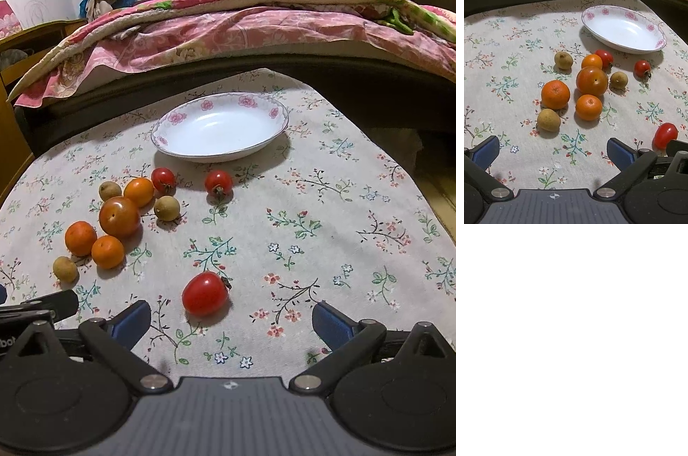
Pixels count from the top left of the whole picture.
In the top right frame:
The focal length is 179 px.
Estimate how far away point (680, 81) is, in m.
0.274
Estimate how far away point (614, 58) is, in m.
0.304
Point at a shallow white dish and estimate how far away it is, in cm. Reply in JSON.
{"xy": [602, 12], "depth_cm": 37.7}
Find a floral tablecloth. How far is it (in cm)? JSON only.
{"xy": [471, 71], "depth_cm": 26.2}
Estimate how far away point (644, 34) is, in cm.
35.1
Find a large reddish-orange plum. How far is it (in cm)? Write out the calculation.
Position in the image: (592, 81)
Edge pixels: (576, 78), (608, 83)
Size in pixels = sqrt((608 - 576)^2 + (83 - 78)^2) = 32 px
Physical size ≈ 4.2 cm
Depth = focal length * physical size / size in pixels = 179 * 4.2 / 32 = 23.5 cm
